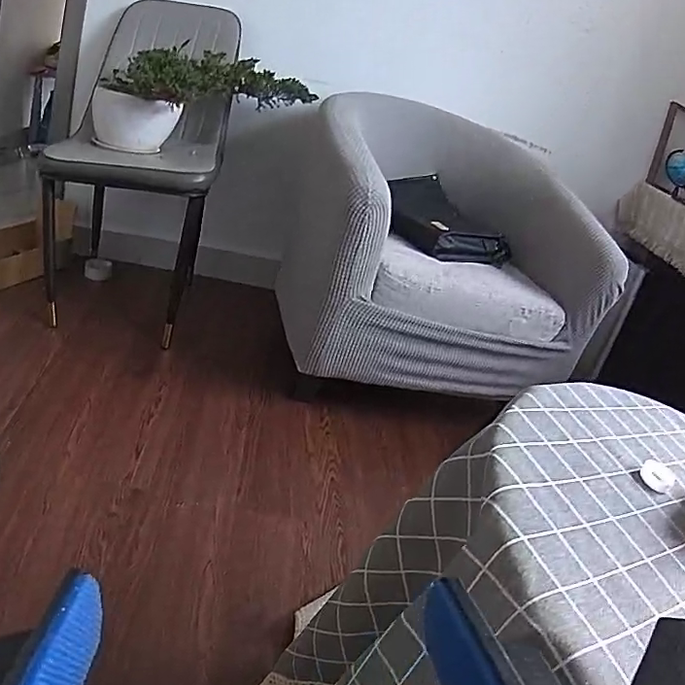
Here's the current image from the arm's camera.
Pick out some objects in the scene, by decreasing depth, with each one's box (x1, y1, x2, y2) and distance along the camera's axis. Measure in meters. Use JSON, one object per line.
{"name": "black bag", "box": [390, 175, 511, 266], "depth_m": 1.339}
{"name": "white potted plant", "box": [91, 44, 318, 154], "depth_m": 1.201}
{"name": "gray chair", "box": [275, 93, 628, 398], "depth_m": 1.131}

